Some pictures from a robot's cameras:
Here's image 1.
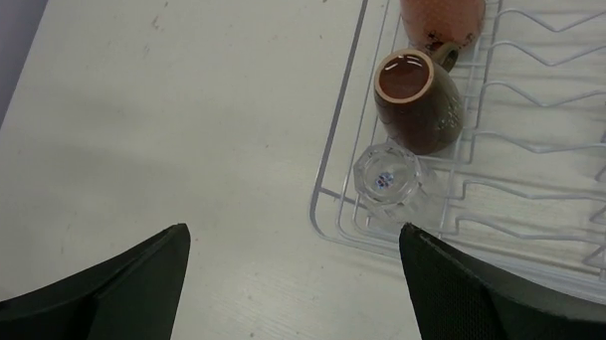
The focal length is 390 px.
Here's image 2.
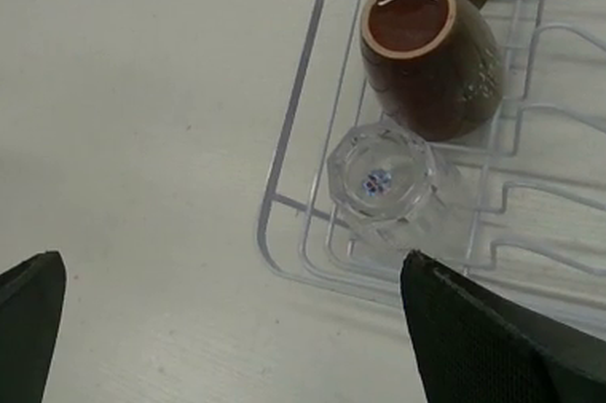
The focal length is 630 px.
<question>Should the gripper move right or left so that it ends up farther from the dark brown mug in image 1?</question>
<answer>Left</answer>
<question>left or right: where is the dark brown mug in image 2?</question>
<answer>Right</answer>
